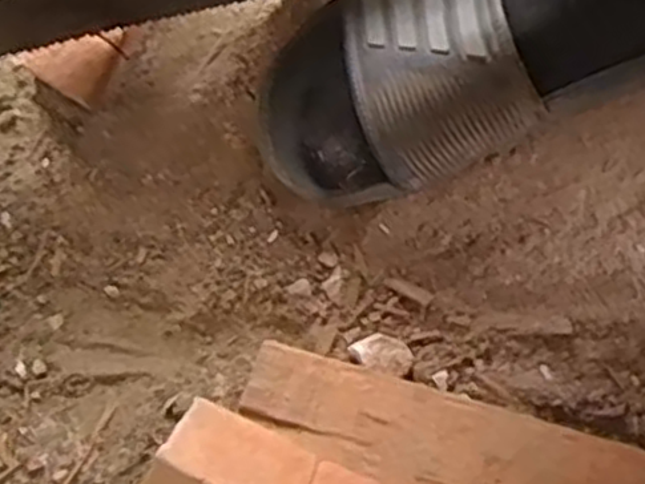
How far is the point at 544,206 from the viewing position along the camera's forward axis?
459 millimetres

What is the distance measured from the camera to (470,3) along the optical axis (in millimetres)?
399

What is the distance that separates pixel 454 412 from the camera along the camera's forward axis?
1.263ft

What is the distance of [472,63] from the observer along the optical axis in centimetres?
38.8

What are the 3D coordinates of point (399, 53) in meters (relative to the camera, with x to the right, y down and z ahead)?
(0.036, -0.087, 0.407)

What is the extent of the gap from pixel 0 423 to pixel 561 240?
0.300m

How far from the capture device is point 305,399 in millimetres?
385

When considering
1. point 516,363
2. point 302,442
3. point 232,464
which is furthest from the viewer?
point 516,363

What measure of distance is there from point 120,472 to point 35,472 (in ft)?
0.135

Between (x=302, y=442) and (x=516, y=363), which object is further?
(x=516, y=363)

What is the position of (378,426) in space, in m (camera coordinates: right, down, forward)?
(0.024, 0.081, 0.384)

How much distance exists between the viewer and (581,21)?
39.2 cm

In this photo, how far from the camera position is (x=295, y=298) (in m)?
0.456

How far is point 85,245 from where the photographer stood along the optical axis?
0.459 metres

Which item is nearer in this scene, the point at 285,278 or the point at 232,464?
the point at 232,464

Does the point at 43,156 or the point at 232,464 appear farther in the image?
the point at 43,156

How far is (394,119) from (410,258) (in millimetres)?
87

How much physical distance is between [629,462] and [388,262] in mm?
150

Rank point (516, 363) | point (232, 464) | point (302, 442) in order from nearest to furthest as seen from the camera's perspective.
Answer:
point (232, 464) → point (302, 442) → point (516, 363)

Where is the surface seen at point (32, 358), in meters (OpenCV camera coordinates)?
(-0.147, 0.059, 0.445)

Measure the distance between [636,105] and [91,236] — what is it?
295 millimetres

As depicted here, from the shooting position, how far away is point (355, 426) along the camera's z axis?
38.5cm

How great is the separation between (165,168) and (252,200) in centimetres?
5.0
